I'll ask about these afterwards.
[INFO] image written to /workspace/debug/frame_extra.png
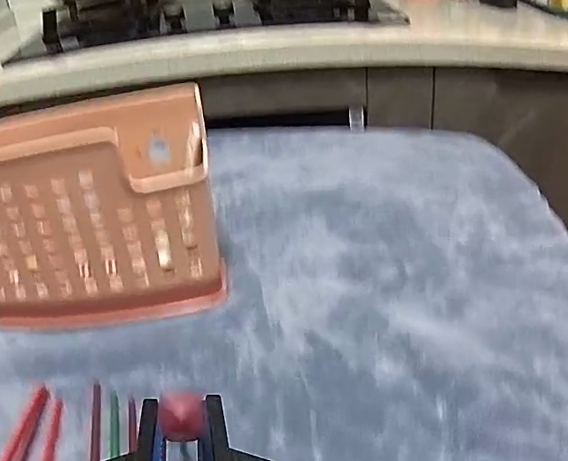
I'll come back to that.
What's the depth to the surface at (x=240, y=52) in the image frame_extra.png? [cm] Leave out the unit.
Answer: 84.8
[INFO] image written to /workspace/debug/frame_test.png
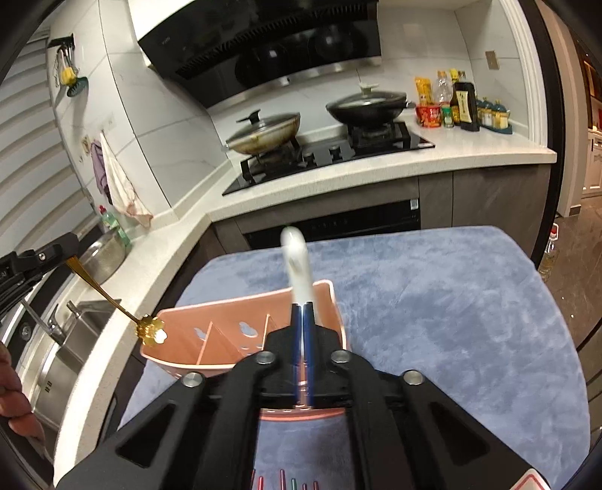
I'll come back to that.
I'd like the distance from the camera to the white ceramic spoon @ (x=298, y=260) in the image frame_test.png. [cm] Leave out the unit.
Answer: 13.7
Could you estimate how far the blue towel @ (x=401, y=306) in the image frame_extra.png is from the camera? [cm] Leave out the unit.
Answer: 37.5
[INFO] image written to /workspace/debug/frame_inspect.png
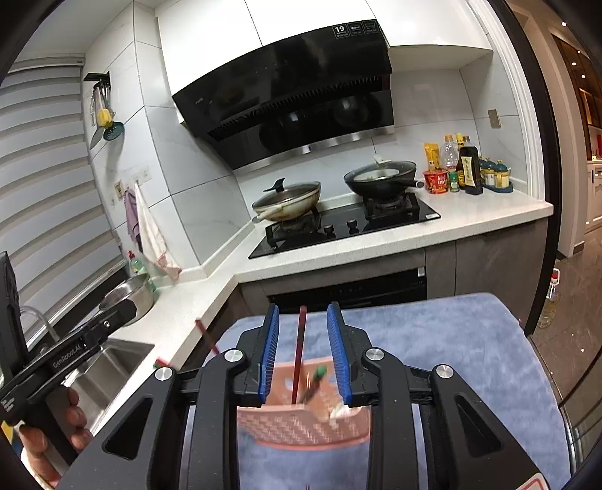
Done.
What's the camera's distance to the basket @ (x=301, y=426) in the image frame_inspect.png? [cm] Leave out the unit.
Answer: 22.3
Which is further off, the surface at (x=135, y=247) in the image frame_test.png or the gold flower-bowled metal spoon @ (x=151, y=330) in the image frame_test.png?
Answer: surface at (x=135, y=247) in the image frame_test.png
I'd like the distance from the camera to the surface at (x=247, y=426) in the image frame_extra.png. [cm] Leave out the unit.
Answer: 30.2
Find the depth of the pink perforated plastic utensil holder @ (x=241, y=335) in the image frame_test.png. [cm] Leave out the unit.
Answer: 21.6
